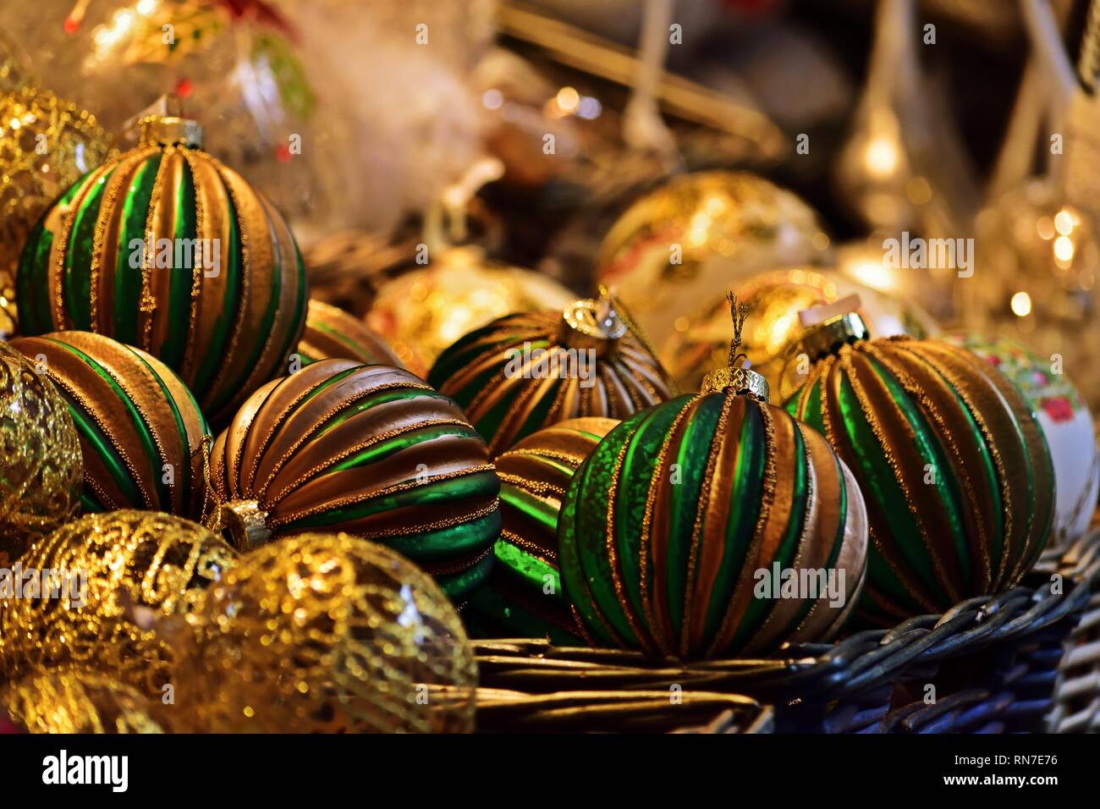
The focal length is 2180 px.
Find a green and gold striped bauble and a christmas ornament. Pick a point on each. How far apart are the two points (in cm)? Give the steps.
Green and gold striped bauble: pixel (171, 266), depth: about 64.9 cm
Christmas ornament: pixel (713, 527), depth: about 56.3 cm
Gap in the image plane: about 17.2 cm
Depth gap = 64.9 - 56.3 = 8.6 cm
Distance = sqrt(gap in the image plane^2 + depth gap^2) = sqrt(17.2^2 + 8.6^2) = 19.2 cm
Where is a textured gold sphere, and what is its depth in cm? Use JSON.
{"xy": [326, 644], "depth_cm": 49.4}
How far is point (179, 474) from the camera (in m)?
0.615
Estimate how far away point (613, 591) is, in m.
0.577
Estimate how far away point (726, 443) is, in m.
0.574
